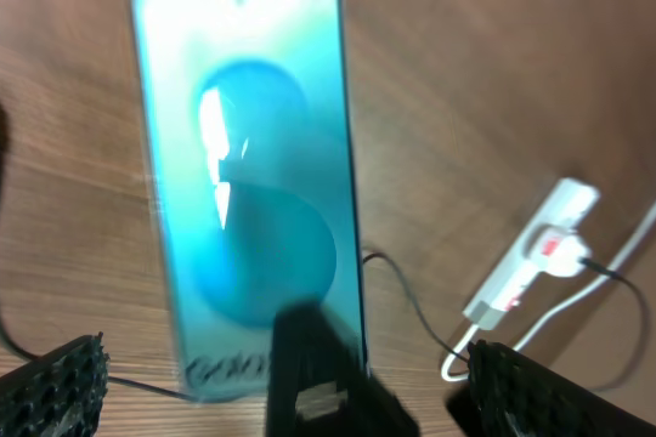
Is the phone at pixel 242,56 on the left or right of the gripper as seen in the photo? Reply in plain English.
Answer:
Left, judging by the image.
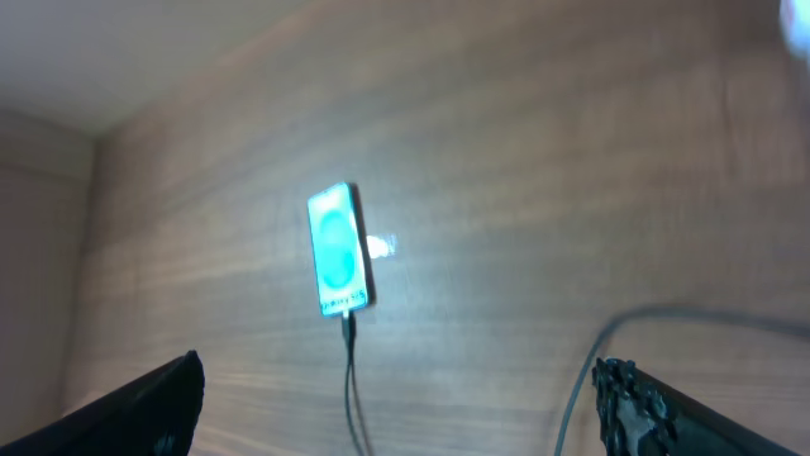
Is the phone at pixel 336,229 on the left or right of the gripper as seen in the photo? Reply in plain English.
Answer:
Left, judging by the image.
